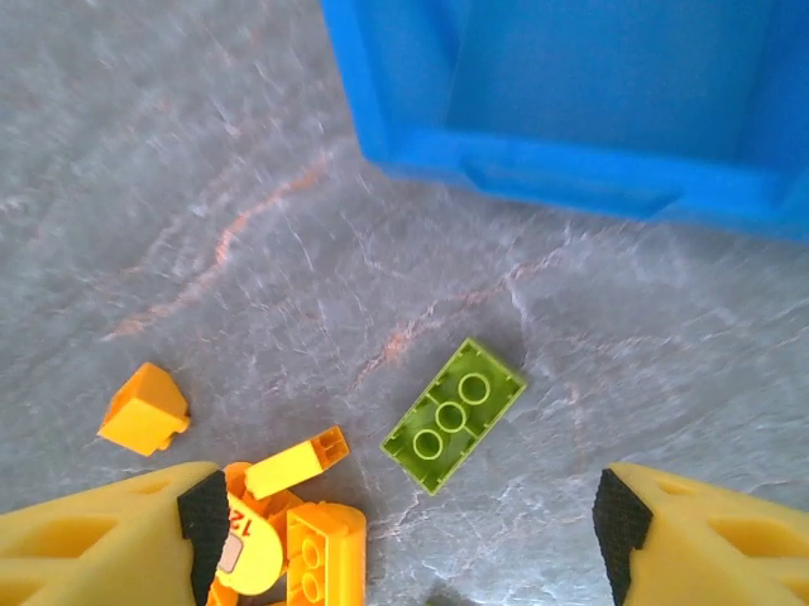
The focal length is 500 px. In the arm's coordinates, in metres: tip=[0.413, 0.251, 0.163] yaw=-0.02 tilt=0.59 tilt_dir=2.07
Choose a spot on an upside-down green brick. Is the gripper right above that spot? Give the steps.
Upside-down green brick: pixel (454, 412)
Where the gripper would land: (503, 394)
Error right in the image ≈ -0.022 m
Error up in the image ≈ -0.008 m
Image right, in the arm's axes = (cos(yaw), sin(yaw)) = (cos(-0.02), sin(-0.02)) = (1.000, -0.020)
Image up, in the arm's axes = (-sin(yaw), cos(yaw)) = (0.020, 1.000)
Move = error right * image right + error up * image up = -0.022 * (1.000, -0.020) + (-0.008) * (0.020, 1.000) = (-0.022, -0.008) m
Goal = tip + move = (0.413, 0.251) + (-0.022, -0.008) = (0.391, 0.243) m
Distance to move = sqrt((-0.022)^2 + (-0.008)^2) = 0.023 m
Lined up (within 0.02 m)? 0.023 >= 0.02, so no
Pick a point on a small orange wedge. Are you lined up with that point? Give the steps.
Small orange wedge: pixel (143, 407)
Where the gripper would land: (503, 394)
Error right in the image ≈ -0.181 m
Error up in the image ≈ -0.012 m
Image right, in the arm's axes = (cos(yaw), sin(yaw)) = (cos(-0.02), sin(-0.02)) = (1.000, -0.020)
Image up, in the arm's axes = (-sin(yaw), cos(yaw)) = (0.020, 1.000)
Move = error right * image right + error up * image up = -0.181 * (1.000, -0.020) + (-0.012) * (0.020, 1.000) = (-0.181, -0.008) m
Goal = tip + move = (0.413, 0.251) + (-0.181, -0.008) = (0.232, 0.243) m
Distance to move = sqrt((-0.181)^2 + (-0.008)^2) = 0.181 m
Lined up (within 0.02 m)? 0.181 >= 0.02, so no
